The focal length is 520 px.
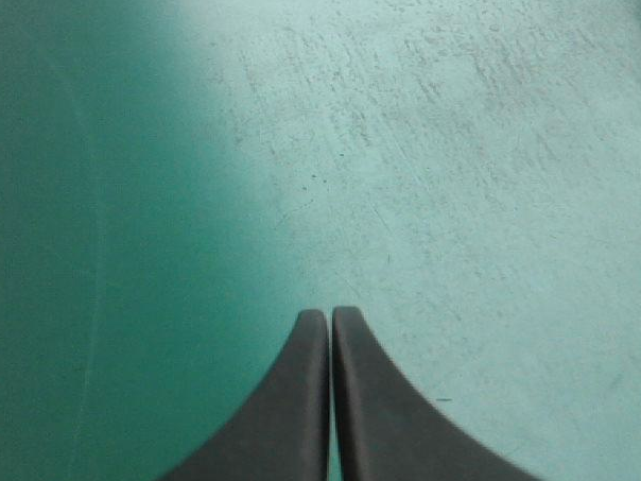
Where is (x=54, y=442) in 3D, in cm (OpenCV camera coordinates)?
(-16.6, 12.6, 34.1)

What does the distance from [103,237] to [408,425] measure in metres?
0.385

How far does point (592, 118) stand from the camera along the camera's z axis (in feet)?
1.326

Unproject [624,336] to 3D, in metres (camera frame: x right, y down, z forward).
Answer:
(0.184, 0.058, 0.325)

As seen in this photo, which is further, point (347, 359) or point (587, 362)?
point (587, 362)

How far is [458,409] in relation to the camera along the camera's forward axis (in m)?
0.318

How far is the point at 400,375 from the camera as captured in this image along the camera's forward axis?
8.9 cm

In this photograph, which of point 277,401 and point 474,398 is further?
point 474,398

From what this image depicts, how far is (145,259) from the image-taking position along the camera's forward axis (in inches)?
15.63

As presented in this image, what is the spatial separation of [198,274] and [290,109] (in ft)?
0.544

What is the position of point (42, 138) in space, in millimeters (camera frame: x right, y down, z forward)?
(-250, -92, 473)

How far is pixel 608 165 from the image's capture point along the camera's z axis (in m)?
0.383

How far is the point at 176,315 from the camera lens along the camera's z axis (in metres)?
0.371

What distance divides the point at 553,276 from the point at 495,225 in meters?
0.051

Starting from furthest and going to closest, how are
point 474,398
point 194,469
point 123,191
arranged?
point 123,191 → point 474,398 → point 194,469

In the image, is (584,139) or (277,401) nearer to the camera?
(277,401)

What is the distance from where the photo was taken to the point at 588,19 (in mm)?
455

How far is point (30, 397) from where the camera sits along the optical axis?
357 millimetres

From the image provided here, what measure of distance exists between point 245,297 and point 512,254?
7.32 inches

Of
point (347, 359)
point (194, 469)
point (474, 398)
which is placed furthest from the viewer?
point (474, 398)

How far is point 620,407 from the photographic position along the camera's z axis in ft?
1.008

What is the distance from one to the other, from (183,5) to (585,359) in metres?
0.489

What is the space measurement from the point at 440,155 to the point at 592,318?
15.6 cm
